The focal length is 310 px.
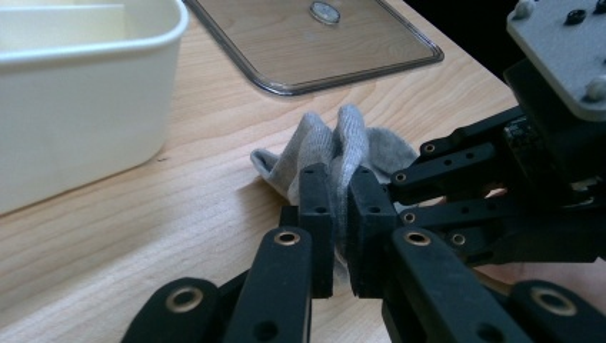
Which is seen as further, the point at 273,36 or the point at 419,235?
the point at 273,36

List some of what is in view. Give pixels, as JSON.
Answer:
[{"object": "grey sock", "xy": [336, 153]}]

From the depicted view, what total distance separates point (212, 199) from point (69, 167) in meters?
0.063

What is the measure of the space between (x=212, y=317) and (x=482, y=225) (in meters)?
0.098

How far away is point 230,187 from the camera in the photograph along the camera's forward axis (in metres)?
0.173

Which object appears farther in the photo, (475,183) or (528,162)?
(475,183)

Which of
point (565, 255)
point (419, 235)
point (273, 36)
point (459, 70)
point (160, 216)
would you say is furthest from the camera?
point (459, 70)

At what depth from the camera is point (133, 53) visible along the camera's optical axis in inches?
4.01

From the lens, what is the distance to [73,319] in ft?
0.375

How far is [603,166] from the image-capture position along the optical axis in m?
0.104

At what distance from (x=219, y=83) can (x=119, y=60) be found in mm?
122

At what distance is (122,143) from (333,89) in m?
0.181

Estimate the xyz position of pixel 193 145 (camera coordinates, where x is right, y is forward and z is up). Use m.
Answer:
(-0.064, 0.181, 0.016)

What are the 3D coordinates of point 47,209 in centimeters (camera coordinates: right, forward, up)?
(-11.0, 13.3, -1.6)

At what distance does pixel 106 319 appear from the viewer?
4.64 inches

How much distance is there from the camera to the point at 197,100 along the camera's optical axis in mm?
202

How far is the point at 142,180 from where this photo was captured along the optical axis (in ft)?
0.512

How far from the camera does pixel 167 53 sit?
0.114 metres
